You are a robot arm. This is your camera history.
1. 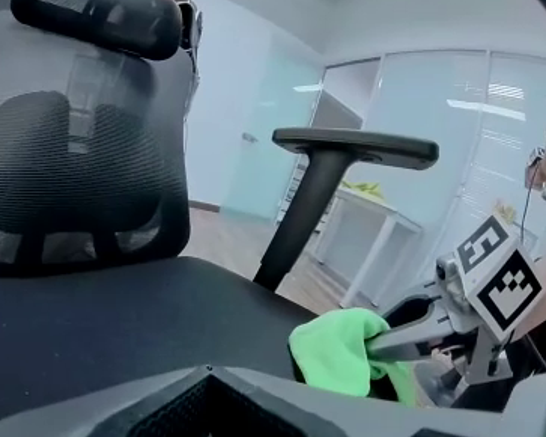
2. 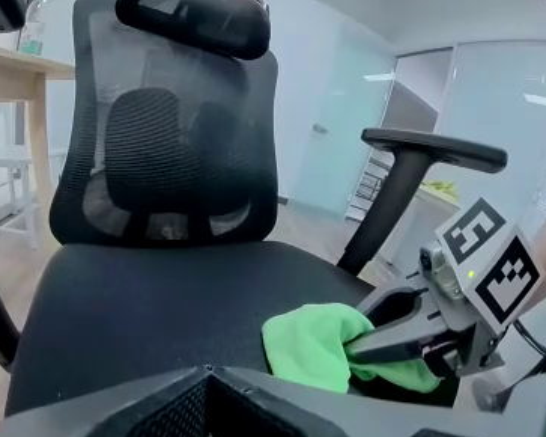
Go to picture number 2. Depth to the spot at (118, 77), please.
~338 mm.
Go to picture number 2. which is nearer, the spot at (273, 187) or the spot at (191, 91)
The spot at (191, 91).
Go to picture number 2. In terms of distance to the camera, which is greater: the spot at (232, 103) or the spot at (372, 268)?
The spot at (372, 268).
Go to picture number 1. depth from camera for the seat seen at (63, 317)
~160 mm.
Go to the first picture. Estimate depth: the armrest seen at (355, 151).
~344 mm.
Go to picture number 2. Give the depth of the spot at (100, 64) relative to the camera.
~315 mm.
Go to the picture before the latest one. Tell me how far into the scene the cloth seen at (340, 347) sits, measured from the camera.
~219 mm.
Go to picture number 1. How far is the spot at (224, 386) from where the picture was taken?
~77 mm.
